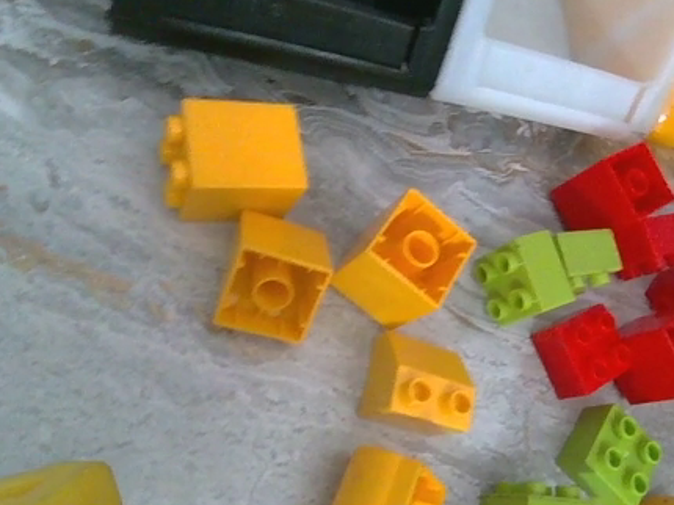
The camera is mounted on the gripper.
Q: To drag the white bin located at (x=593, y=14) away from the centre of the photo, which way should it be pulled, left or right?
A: right
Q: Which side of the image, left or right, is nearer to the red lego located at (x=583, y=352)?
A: right
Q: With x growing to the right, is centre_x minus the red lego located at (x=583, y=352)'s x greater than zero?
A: no
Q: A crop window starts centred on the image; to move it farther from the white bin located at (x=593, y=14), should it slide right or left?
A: left
